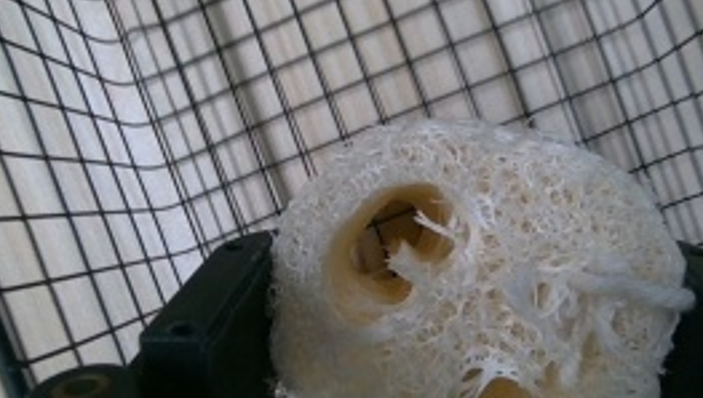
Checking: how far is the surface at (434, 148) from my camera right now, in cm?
6.9

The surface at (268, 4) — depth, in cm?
17.6

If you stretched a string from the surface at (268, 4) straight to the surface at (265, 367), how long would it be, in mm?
123

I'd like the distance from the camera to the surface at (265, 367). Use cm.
8.4

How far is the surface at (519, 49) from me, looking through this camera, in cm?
16.5

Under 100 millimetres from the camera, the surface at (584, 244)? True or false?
true

